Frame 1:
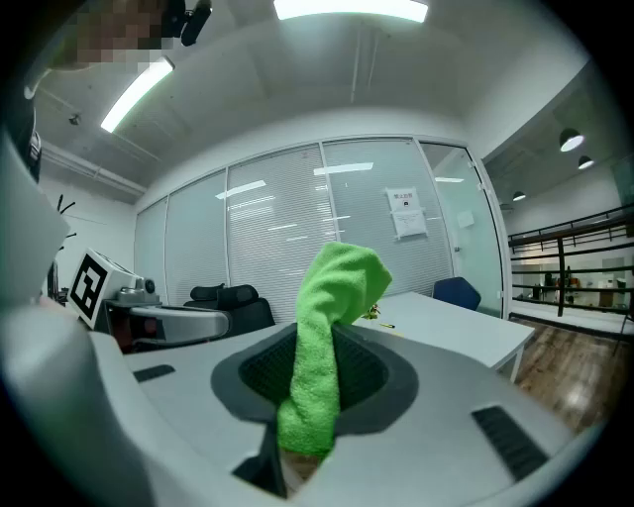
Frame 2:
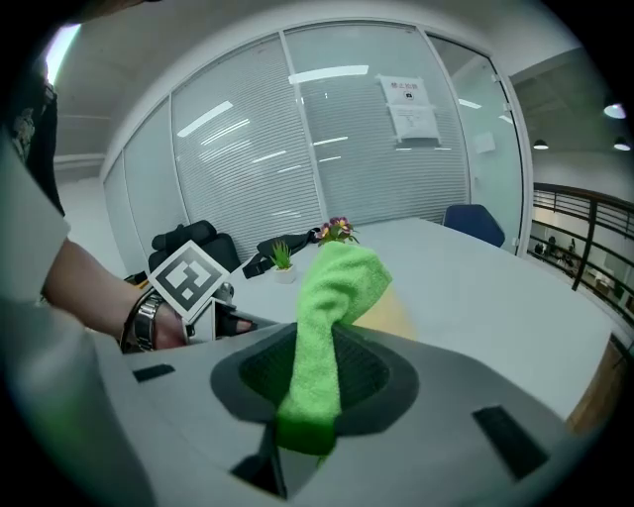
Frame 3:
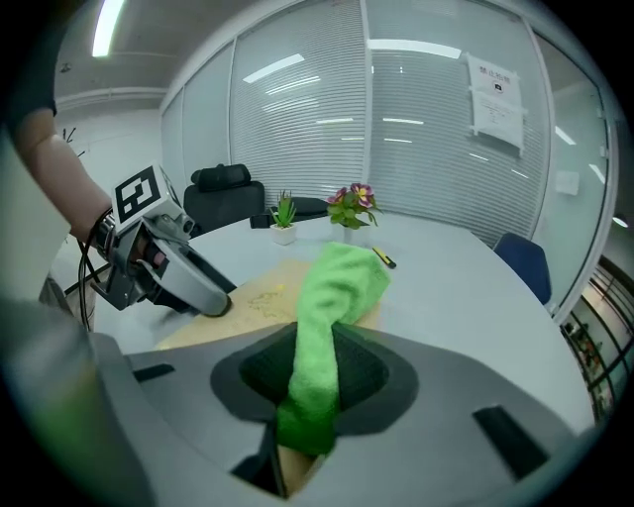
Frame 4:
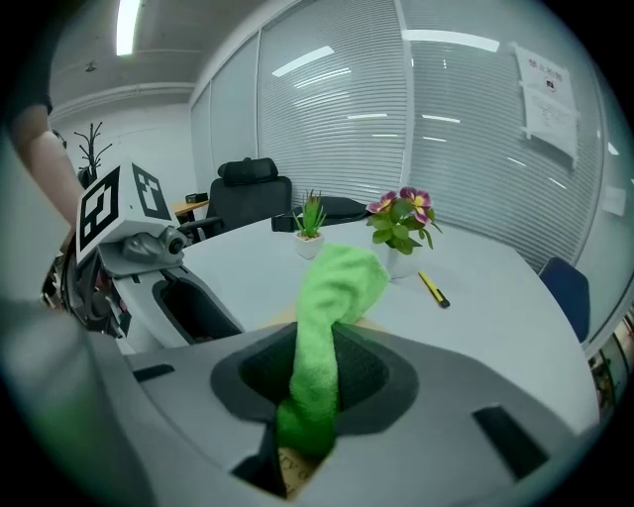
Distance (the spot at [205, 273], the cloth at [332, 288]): 0.3 m
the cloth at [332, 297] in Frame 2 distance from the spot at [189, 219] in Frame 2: 1.4 m
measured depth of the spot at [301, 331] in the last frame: 0.1 m
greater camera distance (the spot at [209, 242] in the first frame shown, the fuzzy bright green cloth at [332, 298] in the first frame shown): the spot at [209, 242] in the first frame shown
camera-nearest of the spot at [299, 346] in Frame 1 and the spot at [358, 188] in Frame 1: the spot at [299, 346] in Frame 1
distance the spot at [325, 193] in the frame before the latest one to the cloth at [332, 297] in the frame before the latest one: 0.8 m
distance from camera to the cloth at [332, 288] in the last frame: 0.1 m
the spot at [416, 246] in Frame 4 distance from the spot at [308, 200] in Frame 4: 0.2 m
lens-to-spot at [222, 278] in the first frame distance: 1.3 m
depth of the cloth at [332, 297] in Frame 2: 0.1 m
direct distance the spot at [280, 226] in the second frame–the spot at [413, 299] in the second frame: 0.9 m
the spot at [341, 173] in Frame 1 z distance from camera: 1.3 m
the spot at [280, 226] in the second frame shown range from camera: 1.0 m
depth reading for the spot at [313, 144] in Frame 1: 1.4 m
